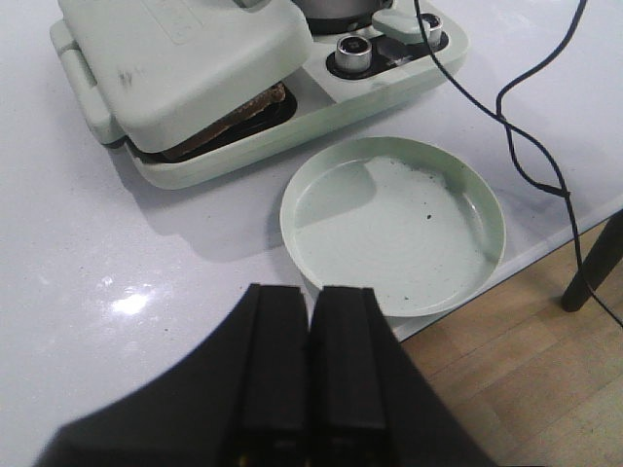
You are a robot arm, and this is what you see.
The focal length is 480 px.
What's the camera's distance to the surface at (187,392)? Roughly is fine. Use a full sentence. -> In camera coordinates, the surface at (187,392) has a depth of 3in.
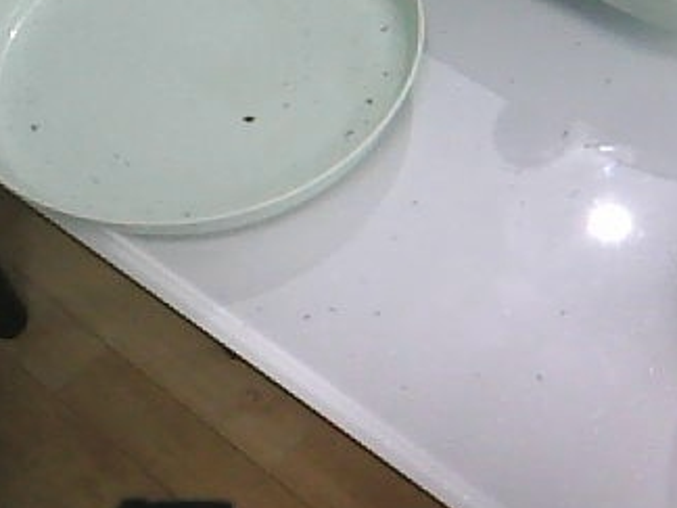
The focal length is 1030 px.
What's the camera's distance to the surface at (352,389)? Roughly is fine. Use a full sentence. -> In camera coordinates, the surface at (352,389) has a depth of 14in.
